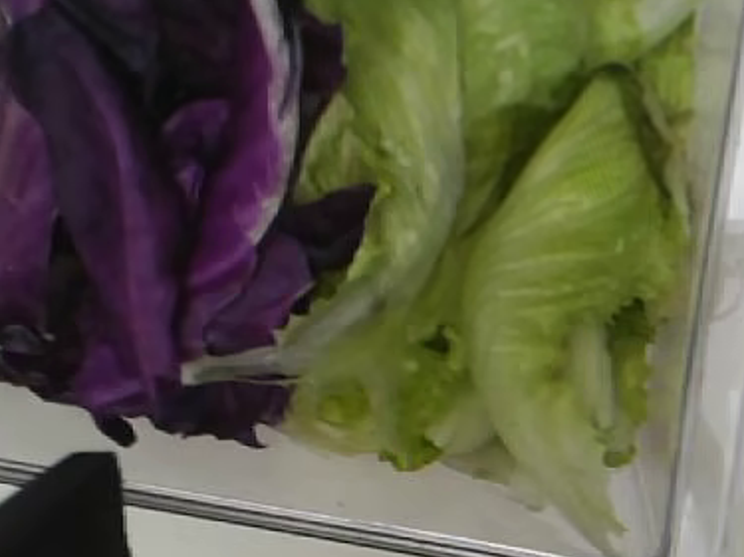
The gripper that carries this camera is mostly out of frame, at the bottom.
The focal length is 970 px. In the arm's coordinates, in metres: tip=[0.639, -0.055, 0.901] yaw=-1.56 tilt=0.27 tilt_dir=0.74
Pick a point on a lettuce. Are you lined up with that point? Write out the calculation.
Lettuce: at (514, 213)
Where the gripper would land: (528, 354)
Offset right in the picture ≈ -0.004 m
Offset up in the picture ≈ 0.030 m
Picture right, in the arm's axes = (cos(yaw), sin(yaw)) = (cos(-1.56), sin(-1.56)) = (0.011, -1.000)
Picture up, in the arm's axes = (-sin(yaw), cos(yaw)) = (1.000, 0.011)
Move = offset right × picture right + offset up × picture up = -0.004 × (0.011, -1.000) + 0.030 × (1.000, 0.011) = (0.030, 0.004) m
New position = tip + move = (0.639, -0.055) + (0.030, 0.004) = (0.669, -0.051) m
Distance to move = √(0.030² + 0.004²) = 0.030 m
Lined up (within 0.02 m)? 0.030 ≥ 0.02, so no
